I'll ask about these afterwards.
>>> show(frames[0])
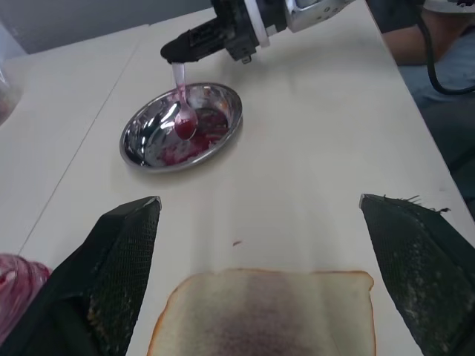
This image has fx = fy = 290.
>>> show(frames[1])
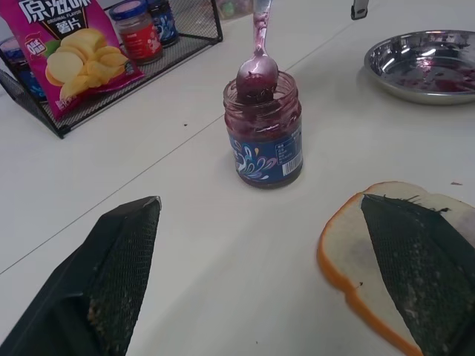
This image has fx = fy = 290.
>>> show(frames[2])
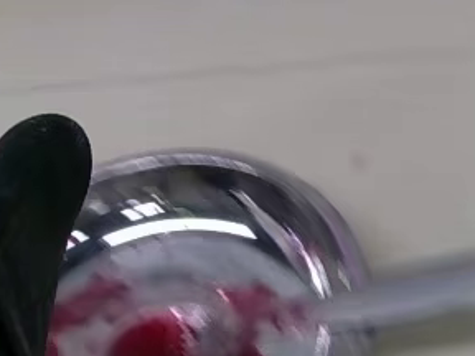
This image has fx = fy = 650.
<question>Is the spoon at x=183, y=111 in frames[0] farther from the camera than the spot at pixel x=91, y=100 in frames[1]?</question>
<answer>No</answer>
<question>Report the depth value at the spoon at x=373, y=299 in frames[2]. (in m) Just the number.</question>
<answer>0.199</answer>
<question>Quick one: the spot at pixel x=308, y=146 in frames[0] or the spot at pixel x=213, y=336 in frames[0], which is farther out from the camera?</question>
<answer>spot at pixel x=308, y=146 in frames[0]</answer>
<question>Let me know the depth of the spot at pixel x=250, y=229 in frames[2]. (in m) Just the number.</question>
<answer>0.231</answer>
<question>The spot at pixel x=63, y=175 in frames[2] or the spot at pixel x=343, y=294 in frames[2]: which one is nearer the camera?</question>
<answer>spot at pixel x=63, y=175 in frames[2]</answer>
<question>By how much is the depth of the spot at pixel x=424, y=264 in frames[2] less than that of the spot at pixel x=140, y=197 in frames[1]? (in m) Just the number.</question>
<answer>0.045</answer>
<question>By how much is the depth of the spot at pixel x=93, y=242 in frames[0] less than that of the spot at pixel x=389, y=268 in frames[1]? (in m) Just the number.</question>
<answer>0.020</answer>
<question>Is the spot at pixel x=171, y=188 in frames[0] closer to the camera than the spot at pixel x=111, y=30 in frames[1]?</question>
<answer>Yes</answer>
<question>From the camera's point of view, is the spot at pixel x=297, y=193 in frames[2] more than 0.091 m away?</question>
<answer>Yes</answer>
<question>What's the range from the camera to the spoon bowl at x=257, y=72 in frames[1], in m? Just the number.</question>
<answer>0.188</answer>
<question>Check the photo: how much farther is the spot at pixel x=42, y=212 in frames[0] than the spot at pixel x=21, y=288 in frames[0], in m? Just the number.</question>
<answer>0.160</answer>
